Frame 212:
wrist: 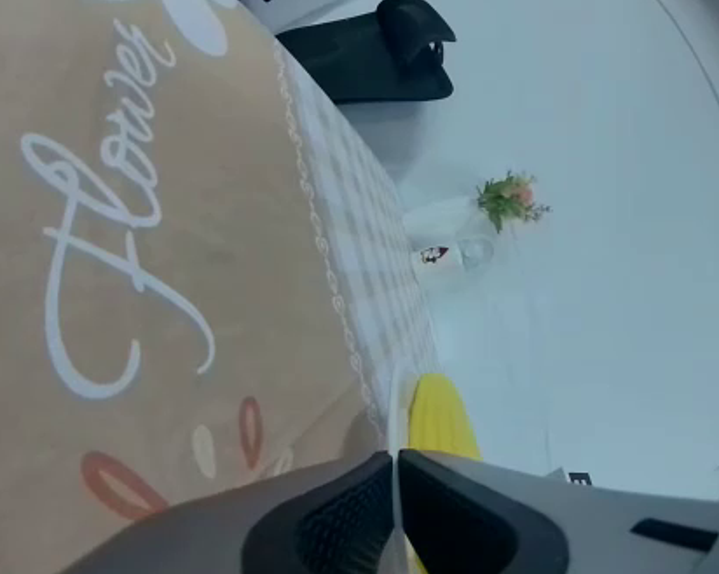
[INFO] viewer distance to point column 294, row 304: 16.5 cm
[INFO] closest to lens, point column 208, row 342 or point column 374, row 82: point column 208, row 342
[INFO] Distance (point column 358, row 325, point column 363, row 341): 1.6 cm
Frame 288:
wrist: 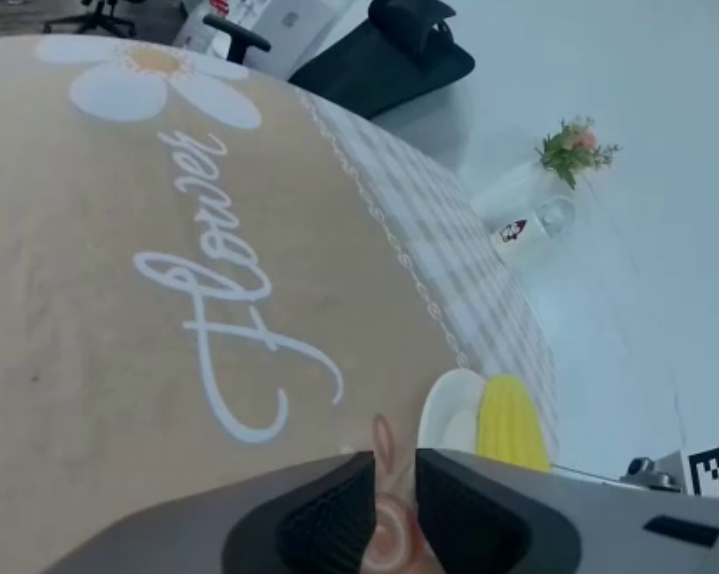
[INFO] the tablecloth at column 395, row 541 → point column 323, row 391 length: 8.0 cm
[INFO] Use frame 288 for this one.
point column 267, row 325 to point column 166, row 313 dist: 4.1 cm
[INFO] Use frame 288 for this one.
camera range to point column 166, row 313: 8.8 cm
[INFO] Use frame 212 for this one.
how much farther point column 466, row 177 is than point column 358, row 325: 53.0 cm
